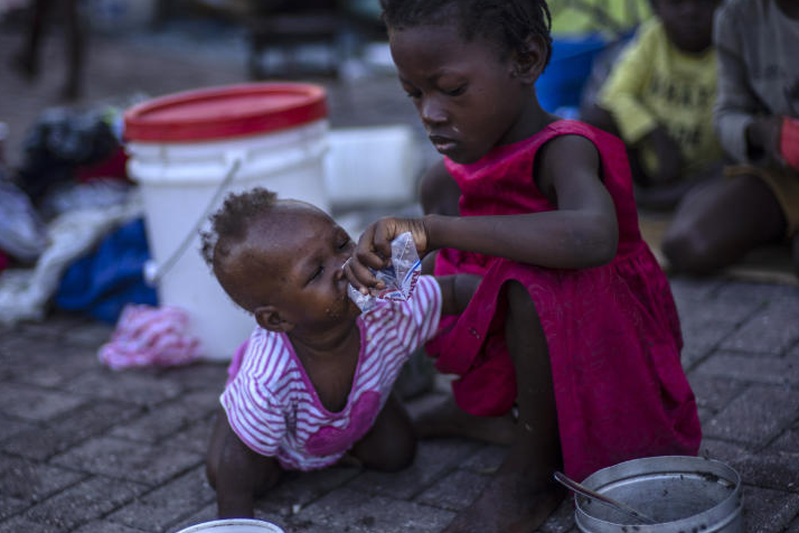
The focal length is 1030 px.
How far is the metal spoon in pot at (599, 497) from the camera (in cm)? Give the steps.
Opposite edges: (553, 474), (653, 523)
Real size ≈ 20.9 cm
Size in pixels = √((653 - 553)² + (523 - 474)²) = 111 px
Depth = focal length · real size / size in pixels = 1030 · 20.9 / 111 = 193.9 cm
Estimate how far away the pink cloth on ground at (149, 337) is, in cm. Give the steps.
Opposite edges: (98, 351), (200, 347)
Real size ≈ 33.9 cm
Size in pixels = √((200 - 98)² + (351 - 347)²) = 102 px
Depth = focal length · real size / size in pixels = 1030 · 33.9 / 102 = 342.3 cm
